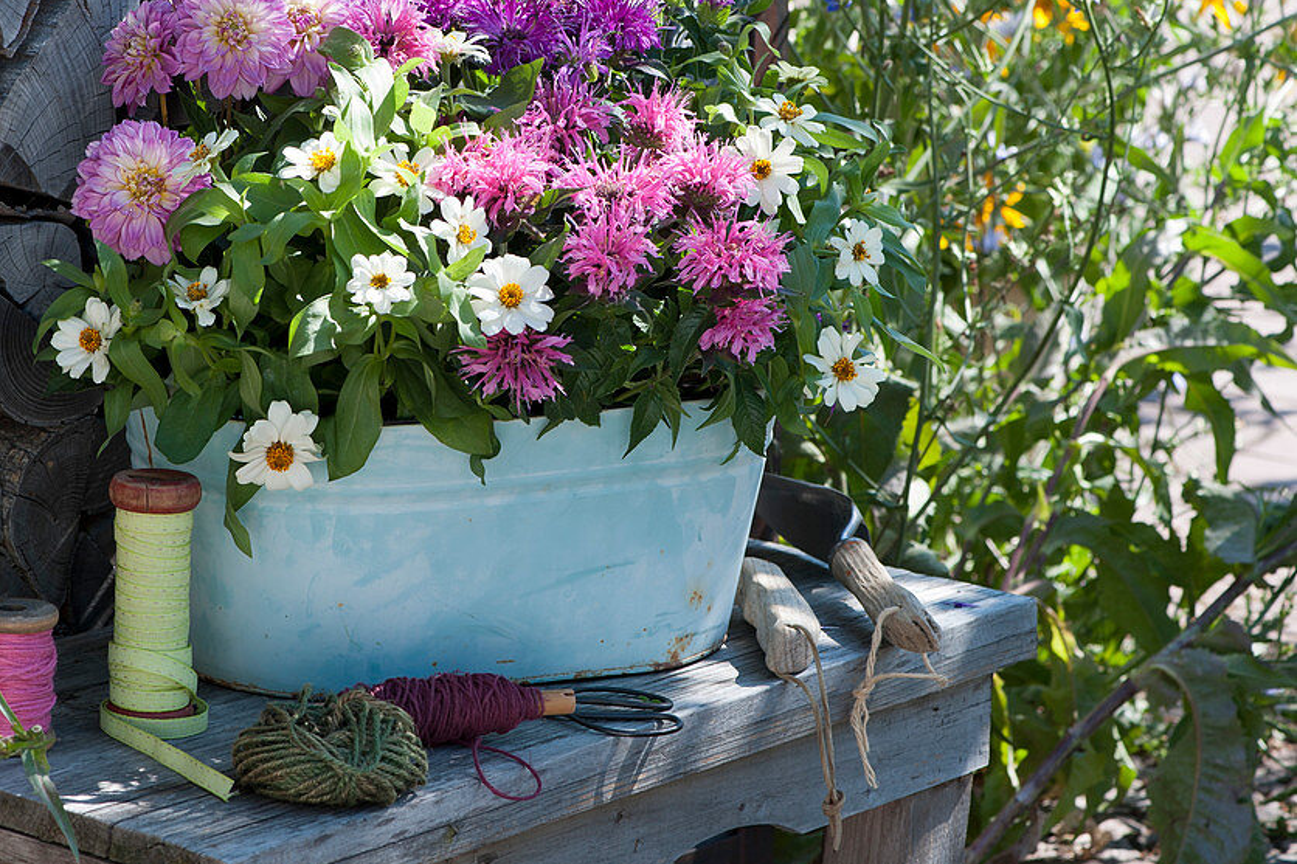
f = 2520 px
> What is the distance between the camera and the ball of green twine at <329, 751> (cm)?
148.8
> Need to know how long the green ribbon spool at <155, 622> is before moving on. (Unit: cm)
18.6
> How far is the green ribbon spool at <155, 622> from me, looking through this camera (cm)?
157.4
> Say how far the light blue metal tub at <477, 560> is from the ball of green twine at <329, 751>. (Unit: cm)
19.6
